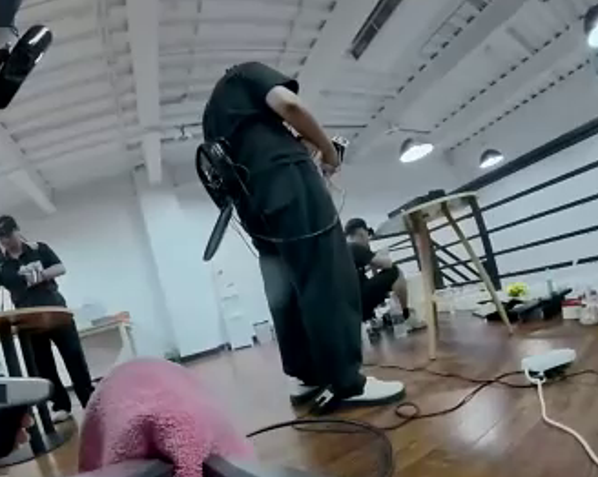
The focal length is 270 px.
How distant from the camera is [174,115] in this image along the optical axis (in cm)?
328.4

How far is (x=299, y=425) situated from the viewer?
35.04 inches

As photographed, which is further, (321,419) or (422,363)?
(422,363)

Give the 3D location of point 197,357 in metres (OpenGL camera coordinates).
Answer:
(-1.313, -1.605, -3.344)

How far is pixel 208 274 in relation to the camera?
385.7cm

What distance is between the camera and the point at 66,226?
315.7 centimetres

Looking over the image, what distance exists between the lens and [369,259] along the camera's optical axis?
2.33 m

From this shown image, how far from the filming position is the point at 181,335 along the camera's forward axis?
3340 mm

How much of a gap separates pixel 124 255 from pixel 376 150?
16.563ft

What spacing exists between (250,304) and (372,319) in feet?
6.32

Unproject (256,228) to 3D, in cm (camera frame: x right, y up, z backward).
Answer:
(-16.4, 4.2, -111.6)

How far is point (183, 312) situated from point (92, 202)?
2.21 metres

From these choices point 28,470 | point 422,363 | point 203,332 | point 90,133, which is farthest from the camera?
point 203,332

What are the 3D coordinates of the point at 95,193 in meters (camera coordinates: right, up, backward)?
(-2.937, 0.864, -3.519)

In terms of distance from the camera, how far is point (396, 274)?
230.7cm

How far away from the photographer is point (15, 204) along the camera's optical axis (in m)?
2.83

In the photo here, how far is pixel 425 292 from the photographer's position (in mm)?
1482

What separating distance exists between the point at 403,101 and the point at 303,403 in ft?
15.97

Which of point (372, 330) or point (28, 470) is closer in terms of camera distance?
point (28, 470)

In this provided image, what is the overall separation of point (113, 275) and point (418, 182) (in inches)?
234.91

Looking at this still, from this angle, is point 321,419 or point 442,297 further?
point 442,297

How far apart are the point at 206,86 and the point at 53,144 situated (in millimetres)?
1955

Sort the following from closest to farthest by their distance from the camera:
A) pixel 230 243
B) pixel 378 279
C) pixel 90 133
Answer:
pixel 378 279 → pixel 90 133 → pixel 230 243
